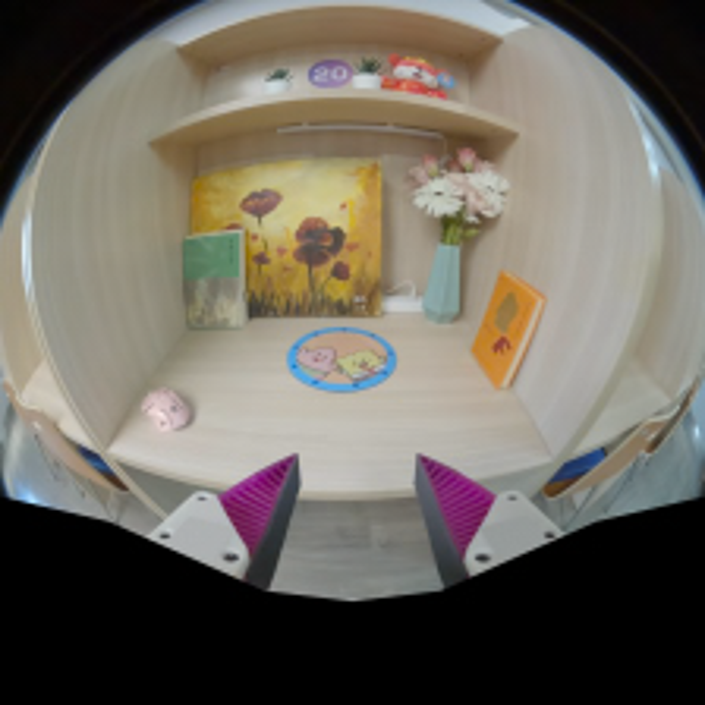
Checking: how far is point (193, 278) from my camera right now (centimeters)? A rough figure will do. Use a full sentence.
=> The range from the camera to point (193, 278) is 59 cm.
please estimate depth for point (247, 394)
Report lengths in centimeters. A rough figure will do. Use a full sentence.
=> In camera coordinates, point (247, 394) has a depth of 45 cm.
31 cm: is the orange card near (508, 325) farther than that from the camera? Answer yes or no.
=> yes
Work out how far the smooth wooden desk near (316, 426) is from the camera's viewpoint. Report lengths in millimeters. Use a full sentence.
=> From the lens, the smooth wooden desk near (316, 426) is about 403 mm away.
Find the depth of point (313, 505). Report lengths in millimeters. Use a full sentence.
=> In this image, the depth of point (313, 505) is roughly 1028 mm.
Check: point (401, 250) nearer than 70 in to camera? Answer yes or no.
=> yes
